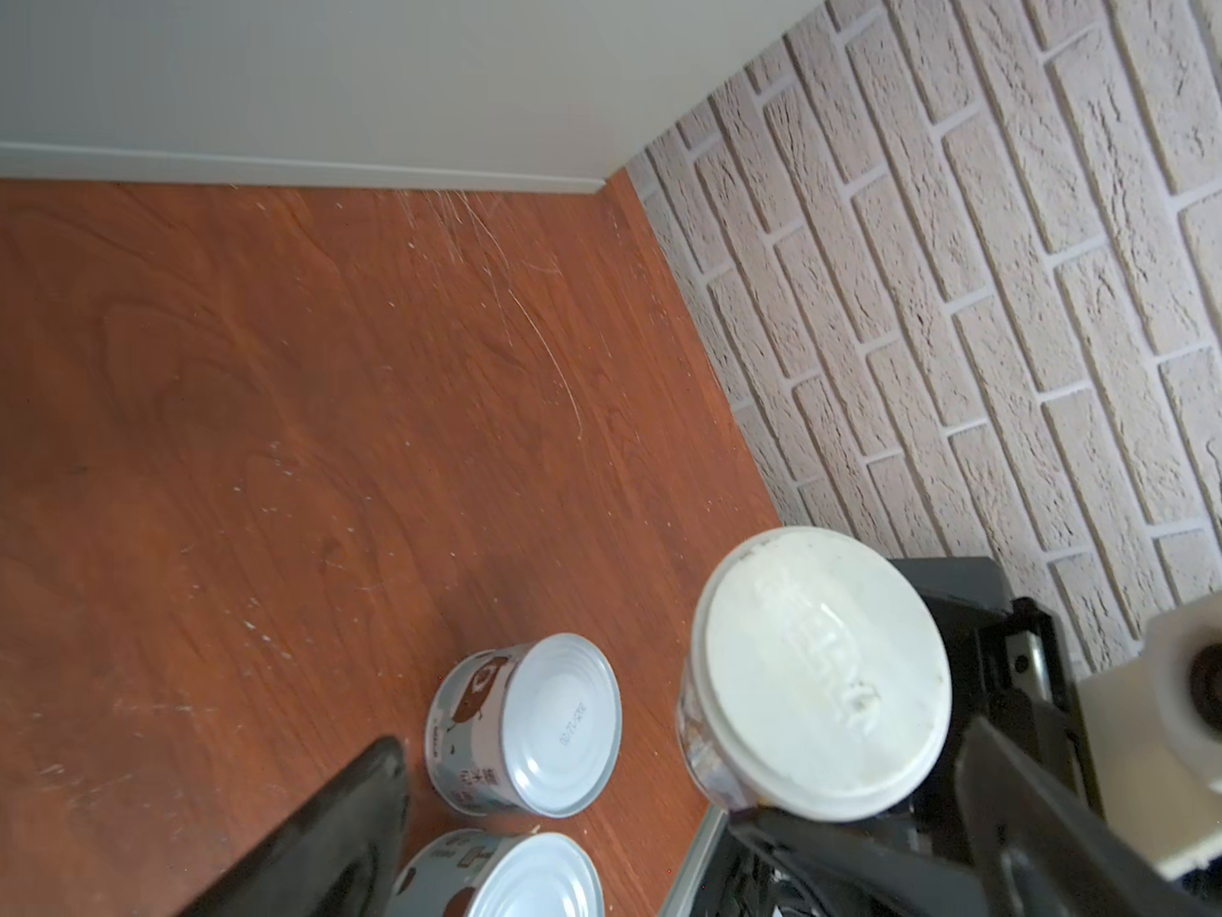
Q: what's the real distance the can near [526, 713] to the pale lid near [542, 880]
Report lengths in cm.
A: Roughly 6.2 cm.
